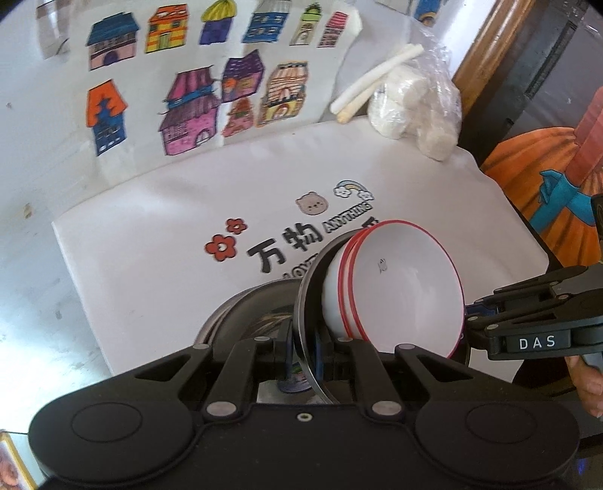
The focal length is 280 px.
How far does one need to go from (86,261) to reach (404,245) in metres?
0.277

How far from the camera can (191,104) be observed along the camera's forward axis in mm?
263

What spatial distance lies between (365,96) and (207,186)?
1.089ft

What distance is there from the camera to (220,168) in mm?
320

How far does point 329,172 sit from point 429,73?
0.860 feet

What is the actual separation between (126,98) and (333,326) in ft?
0.885

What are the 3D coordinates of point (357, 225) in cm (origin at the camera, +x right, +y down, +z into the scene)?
(6.4, -4.1, 33.6)

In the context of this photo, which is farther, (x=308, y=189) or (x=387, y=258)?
(x=308, y=189)

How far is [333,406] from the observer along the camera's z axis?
61 mm

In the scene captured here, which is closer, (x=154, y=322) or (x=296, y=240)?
(x=154, y=322)

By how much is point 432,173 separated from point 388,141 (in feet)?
0.327

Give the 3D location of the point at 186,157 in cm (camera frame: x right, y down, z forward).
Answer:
(-14.5, -12.6, 31.1)

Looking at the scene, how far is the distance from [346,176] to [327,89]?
0.156 meters

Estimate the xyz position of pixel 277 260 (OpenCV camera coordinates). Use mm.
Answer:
(-27, 1, 280)

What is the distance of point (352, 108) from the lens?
43.9 cm

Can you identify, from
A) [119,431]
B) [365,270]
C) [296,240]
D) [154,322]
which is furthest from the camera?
[296,240]

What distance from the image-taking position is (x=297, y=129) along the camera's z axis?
40.7 cm

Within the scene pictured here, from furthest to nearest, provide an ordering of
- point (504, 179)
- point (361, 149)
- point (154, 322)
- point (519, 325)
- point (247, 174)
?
point (504, 179), point (361, 149), point (247, 174), point (154, 322), point (519, 325)

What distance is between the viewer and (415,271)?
0.172 meters

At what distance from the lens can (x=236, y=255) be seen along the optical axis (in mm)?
269

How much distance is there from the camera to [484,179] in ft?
1.749

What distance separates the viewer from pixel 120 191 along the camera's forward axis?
0.259 metres

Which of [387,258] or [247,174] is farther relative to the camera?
[247,174]
